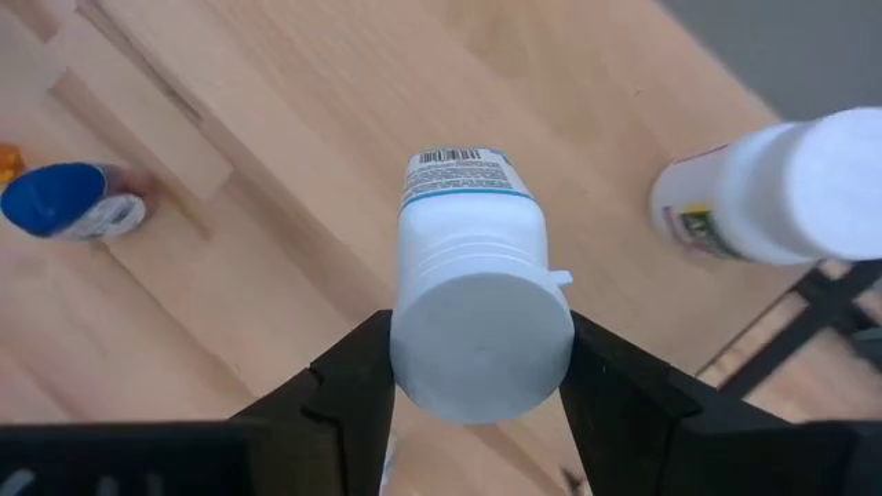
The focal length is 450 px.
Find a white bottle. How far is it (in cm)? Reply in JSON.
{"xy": [769, 200], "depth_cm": 13.5}
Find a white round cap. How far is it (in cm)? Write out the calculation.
Pixel: (483, 321)
Edges: (392, 339), (572, 339)
Apparent size = 572 - 392 = 180 px
Actual size ≈ 3.6 cm
Depth = focal length · actual size / apparent size = 450 · 3.6 / 180 = 9.0 cm
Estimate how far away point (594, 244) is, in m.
0.22
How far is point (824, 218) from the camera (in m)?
0.13
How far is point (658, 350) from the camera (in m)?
0.22
